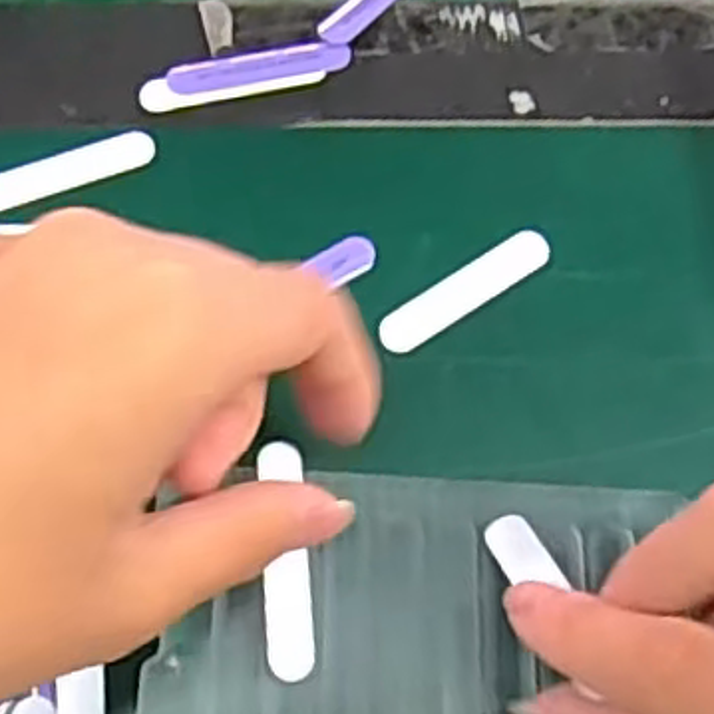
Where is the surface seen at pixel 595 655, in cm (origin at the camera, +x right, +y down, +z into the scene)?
(4.3, 5.4, 22.4)

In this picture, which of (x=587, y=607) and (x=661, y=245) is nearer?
(x=587, y=607)

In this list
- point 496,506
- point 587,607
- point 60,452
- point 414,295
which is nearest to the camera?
point 60,452

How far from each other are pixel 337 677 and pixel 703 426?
11.3 cm

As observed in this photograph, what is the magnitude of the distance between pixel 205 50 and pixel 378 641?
0.543 feet

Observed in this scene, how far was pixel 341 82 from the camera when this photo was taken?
1.060 feet

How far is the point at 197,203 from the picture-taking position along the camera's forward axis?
12.13 inches

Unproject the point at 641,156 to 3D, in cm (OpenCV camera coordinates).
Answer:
(7.6, -5.4, 32.3)

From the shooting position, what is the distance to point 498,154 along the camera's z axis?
0.321 m

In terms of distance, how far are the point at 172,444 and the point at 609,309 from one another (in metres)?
0.153

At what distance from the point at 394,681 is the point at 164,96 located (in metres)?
0.162

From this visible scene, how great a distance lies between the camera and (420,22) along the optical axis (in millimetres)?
333

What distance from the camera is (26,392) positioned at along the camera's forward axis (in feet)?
0.597

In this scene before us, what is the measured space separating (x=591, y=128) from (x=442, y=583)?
0.136 m

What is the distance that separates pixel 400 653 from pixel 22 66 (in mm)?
182

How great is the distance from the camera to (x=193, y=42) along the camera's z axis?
32.2cm

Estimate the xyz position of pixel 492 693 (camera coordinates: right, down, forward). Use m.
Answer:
(0.029, 0.072, 0.261)

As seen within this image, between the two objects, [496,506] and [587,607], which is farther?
[496,506]

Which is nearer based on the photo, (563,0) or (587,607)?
(587,607)

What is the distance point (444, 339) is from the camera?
30.1 cm

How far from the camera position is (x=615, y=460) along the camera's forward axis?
299 millimetres

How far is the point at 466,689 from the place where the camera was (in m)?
0.261

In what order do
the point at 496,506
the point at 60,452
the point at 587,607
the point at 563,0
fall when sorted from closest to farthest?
the point at 60,452, the point at 587,607, the point at 496,506, the point at 563,0
